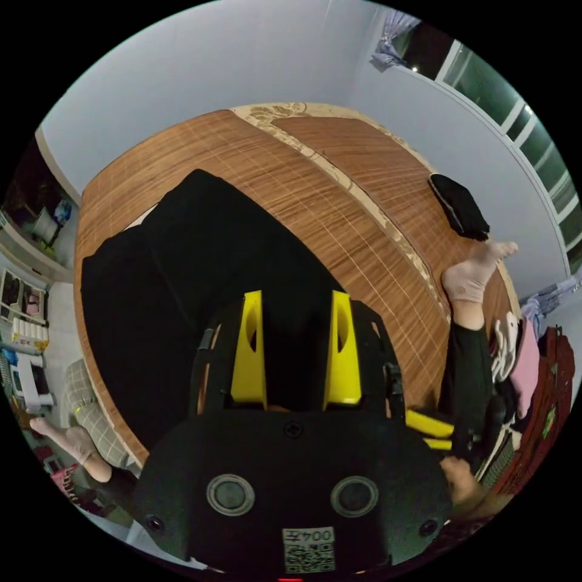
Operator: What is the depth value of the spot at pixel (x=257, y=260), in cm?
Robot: Roughly 31.0 cm.
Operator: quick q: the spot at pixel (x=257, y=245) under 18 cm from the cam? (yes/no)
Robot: No
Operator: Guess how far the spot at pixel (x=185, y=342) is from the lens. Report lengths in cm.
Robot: The spot at pixel (x=185, y=342) sits about 25.0 cm away.
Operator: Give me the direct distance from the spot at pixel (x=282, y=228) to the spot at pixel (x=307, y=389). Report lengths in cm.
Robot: Roughly 31.0 cm in a straight line.
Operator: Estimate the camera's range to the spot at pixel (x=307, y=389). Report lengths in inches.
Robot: The depth is 10.4 in.
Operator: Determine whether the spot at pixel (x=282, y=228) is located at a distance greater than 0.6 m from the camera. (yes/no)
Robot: No
